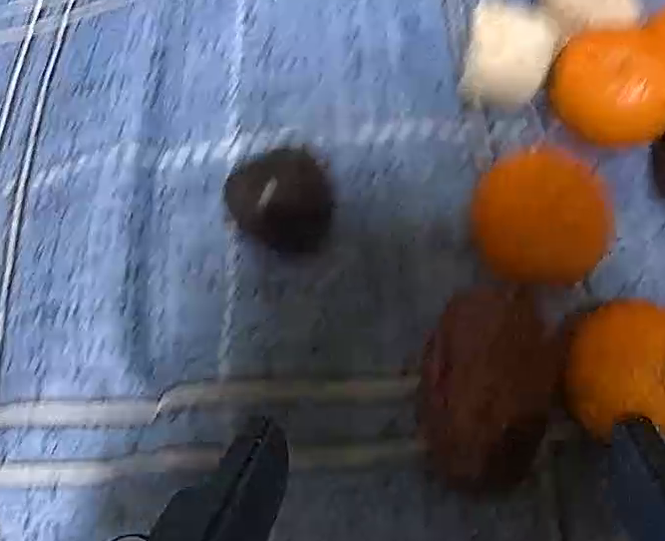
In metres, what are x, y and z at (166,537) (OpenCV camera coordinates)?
(-0.026, 0.039, 0.082)

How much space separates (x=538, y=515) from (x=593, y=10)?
137mm

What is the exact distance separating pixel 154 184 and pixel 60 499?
85mm

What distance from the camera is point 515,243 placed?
13.0 cm

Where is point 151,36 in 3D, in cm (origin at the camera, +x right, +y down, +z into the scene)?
(-6.2, -7.6, 18.6)

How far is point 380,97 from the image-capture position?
169 mm

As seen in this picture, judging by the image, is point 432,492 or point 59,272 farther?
point 59,272

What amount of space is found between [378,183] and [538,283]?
50 mm

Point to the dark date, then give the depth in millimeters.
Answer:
(482, 383), 115 millimeters

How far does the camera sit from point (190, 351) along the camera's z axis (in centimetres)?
14.3

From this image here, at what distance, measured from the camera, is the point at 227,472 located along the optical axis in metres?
0.098

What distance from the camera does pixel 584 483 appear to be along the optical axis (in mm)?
124

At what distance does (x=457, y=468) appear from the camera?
0.115 m

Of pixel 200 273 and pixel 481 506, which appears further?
pixel 200 273

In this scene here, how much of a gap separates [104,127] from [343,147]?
7.4 cm

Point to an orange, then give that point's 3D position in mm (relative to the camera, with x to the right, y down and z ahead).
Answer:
(630, 363), at (59, 19, 111)

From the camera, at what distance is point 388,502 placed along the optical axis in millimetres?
127

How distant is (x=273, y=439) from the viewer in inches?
4.37

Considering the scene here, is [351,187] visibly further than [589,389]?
Yes
